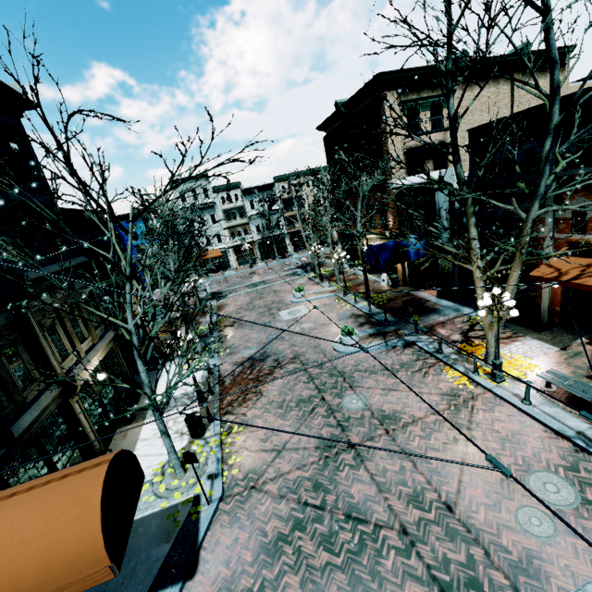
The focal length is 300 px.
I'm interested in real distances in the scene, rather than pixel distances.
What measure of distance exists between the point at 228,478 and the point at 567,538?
871 centimetres

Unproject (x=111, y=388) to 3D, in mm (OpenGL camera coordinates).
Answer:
(-8626, -4302, -13836)

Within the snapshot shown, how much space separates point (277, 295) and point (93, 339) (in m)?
16.5

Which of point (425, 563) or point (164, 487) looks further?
point (164, 487)

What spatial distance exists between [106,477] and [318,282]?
80.5 ft

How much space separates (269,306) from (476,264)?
17.5 metres

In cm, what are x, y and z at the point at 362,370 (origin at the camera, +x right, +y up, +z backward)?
(308, -346, -1377)

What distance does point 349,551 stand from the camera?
7.01 metres

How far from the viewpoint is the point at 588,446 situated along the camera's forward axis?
26.3 feet

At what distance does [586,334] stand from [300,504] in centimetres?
1364

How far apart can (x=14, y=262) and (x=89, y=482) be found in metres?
8.84

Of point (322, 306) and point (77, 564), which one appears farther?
point (322, 306)

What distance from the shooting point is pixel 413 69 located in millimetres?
18281

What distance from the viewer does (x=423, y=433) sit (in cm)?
973

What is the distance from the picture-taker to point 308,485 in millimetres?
8844

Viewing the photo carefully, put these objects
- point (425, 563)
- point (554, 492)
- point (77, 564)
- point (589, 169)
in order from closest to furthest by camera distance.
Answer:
point (77, 564), point (425, 563), point (554, 492), point (589, 169)

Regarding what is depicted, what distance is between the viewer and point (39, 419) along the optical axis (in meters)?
9.09

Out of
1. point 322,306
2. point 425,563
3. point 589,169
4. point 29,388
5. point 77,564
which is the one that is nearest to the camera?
point 77,564

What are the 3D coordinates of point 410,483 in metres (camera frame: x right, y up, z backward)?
(3.18, -5.22, -8.25)

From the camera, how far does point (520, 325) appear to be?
1435 centimetres

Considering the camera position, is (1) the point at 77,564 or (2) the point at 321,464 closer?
(1) the point at 77,564

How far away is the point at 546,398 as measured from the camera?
9109 mm

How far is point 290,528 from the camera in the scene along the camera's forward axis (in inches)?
306
